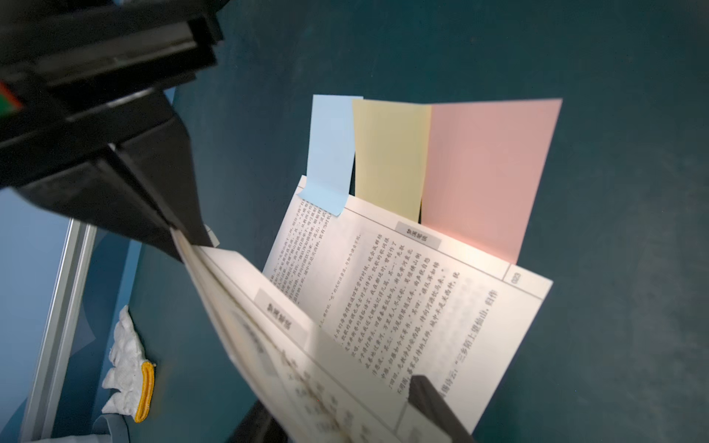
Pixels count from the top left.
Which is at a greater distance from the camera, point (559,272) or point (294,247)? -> Point (294,247)
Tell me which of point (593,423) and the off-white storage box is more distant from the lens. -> Off-white storage box not found
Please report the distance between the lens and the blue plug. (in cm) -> Can't see any blue plug
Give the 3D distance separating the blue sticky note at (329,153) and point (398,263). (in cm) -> About 10.3 cm
